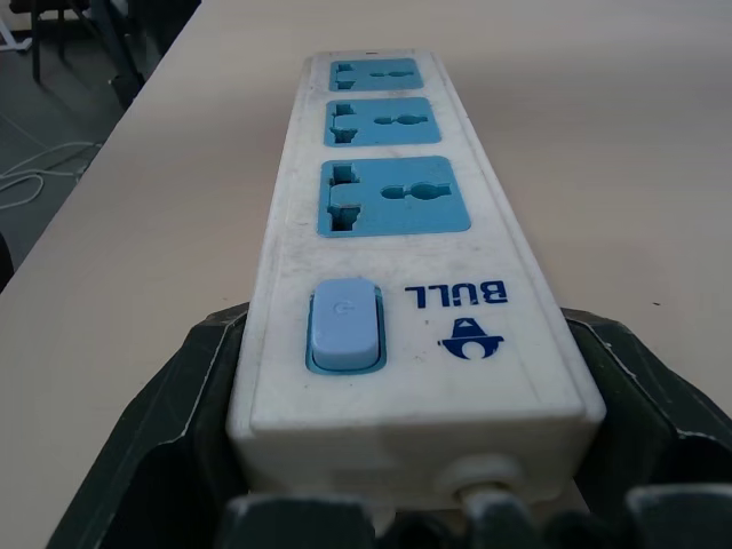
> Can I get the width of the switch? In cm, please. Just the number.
1.0
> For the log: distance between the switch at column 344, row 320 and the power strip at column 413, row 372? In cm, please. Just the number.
1.3
